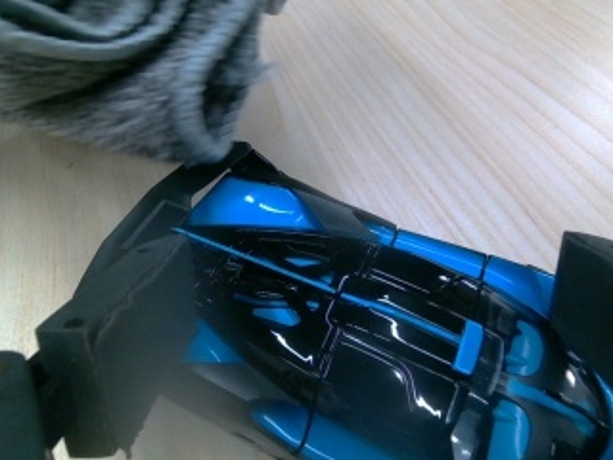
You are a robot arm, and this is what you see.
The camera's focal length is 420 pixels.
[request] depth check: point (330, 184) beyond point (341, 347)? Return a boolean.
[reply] True
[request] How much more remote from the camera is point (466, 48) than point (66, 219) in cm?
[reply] The depth gap between point (66, 219) and the farther point (466, 48) is 3.4 centimeters.
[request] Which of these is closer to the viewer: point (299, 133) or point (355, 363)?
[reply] Between point (299, 133) and point (355, 363), the lens is nearest to point (355, 363).
